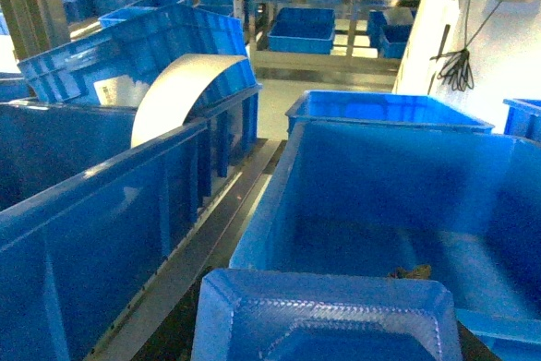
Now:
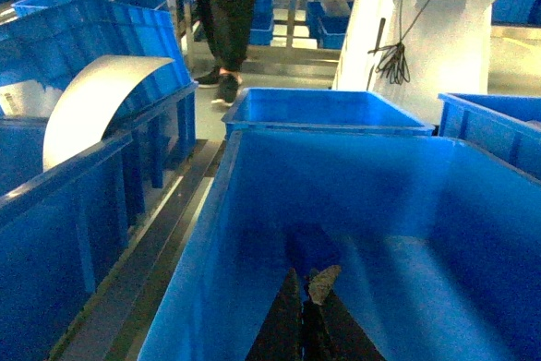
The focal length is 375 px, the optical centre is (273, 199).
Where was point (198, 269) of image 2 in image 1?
[272, 215]
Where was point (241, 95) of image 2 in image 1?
[302, 96]
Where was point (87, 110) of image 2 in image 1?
[171, 99]
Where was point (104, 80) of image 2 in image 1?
[186, 74]
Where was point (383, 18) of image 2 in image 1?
[448, 24]
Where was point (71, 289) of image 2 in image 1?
[151, 250]
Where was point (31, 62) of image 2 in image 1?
[126, 60]
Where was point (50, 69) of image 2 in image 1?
[141, 66]
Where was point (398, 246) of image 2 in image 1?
[451, 240]
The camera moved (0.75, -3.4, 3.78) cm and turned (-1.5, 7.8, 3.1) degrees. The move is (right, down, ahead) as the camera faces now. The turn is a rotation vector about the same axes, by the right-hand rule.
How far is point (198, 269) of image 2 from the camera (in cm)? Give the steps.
Same point in image 1: (272, 215)
Lens distortion: small
Without the rotation = (272, 215) rotated by (1.5, -7.8, -3.1) degrees = (221, 207)
Parallax in y = 207 - 269 = -62 px
Pixels from centre = 207 - 199 = 8 px
Depth = (focal length × move down - pixels from centre × move ahead) / parallax = (375 × (-3.4) - 8 × 3.78) / (-62) = (-1275 - 30.24) / (-62) = -1305.24 / (-62) = 21.1 cm
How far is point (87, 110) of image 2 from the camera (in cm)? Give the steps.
Same point in image 1: (171, 99)
Lens distortion: small
Without the rotation = (171, 99) rotated by (1.5, -7.8, -3.1) degrees = (107, 91)
Parallax in x = 107 - 87 = 20 px
Pixels from centre = 107 - 273 = -166 px
Depth = (focal length × move right - pixels from centre × move ahead) / parallax = (375 × 0.75 - (-166) × 3.78) / 20 = (281.25 - (-627.48)) / 20 = 908.73 / 20 = 45.4 cm
